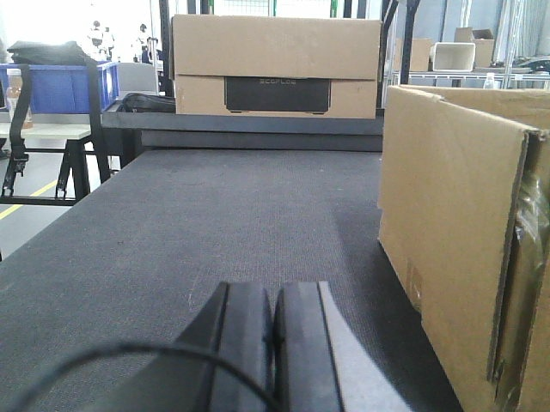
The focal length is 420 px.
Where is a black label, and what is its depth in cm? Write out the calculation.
Position in the image: (278, 96)
Edge pixels: (225, 93), (329, 96)
Apparent size = √((329 - 225)² + (96 - 93)²) = 104 px
Actual size ≈ 23.7 cm
Distance = focal length × actual size / apparent size = 420 × 23.7 / 104 = 95.7 cm
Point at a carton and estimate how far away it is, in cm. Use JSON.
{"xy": [455, 249], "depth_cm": 28.9}
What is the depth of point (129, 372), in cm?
30.7
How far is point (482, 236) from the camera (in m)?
0.248
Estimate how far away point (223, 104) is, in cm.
96.1
